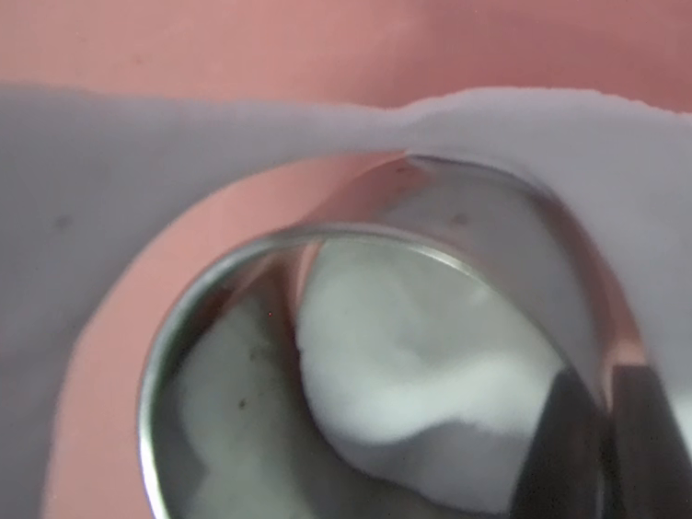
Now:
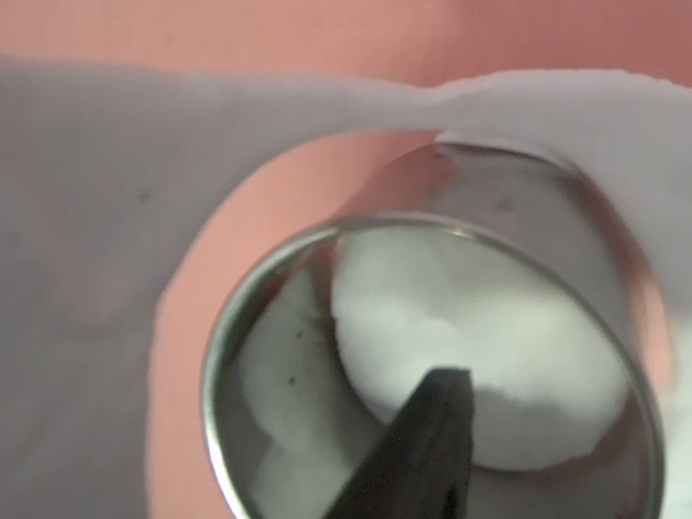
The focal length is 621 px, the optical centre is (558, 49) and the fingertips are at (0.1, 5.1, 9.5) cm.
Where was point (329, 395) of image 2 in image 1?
[284, 421]
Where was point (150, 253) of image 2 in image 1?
[66, 285]
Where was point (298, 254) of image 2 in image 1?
[245, 267]
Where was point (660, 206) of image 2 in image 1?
[632, 230]
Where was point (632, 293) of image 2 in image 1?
[602, 320]
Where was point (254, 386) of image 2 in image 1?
[195, 410]
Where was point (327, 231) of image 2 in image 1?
[272, 242]
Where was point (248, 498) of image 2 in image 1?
out of view
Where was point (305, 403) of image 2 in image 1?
[255, 429]
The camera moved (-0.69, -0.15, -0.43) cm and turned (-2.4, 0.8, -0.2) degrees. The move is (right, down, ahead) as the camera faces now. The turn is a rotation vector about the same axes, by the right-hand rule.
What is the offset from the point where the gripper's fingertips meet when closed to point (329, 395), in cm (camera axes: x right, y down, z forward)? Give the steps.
Same point in image 1: (284, 421)
Lens distortion: small
Without the rotation = (284, 421) rotated by (2.4, -0.8, 0.2) degrees = (279, 388)
Shift in x = 279 - 329 = -50 px
Pixels from centre = 279 - 558 = -279 px
Depth = (focal length · move right - pixels from centre · move ahead) / shift = (621 · (-0.69) - (-279) · (-0.43)) / (-50) = (-428.49 - 119.97) / (-50) = -548.46 / (-50) = 11.0 cm
Right of the camera ≈ -4.1 cm
Down from the camera ≈ 5.7 cm
From the fingertips = (right, down, depth) - fingertips = (-4.1, 5.7, 11.0) - (0.1, 5.1, 9.5) = (-4.2, 0.6, 1.5) cm
Would the fingertips close on that exact spot? maybe
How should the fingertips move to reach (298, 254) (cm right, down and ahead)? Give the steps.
Same point in image 1: (245, 267)
Lens distortion: small
Without the rotation = (245, 267) rotated by (2.4, -0.8, 0.2) degrees = (238, 239)
Shift in x = 238 - 298 = -60 px
Pixels from centre = 238 - 558 = -320 px
Depth = (focal length · move right - pixels from centre · move ahead) / shift = (621 · (-0.69) - (-320) · (-0.43)) / (-60) = (-428.49 - 137.6) / (-60) = -566.09 / (-60) = 9.4 cm
Right of the camera ≈ -4.0 cm
Down from the camera ≈ 2.9 cm
From the fingertips = (right, down, depth) - fingertips = (-4.0, 2.9, 9.4) - (0.1, 5.1, 9.5) = (-4.1, -2.2, -0.1) cm
Would the fingertips close on that exact spot? no
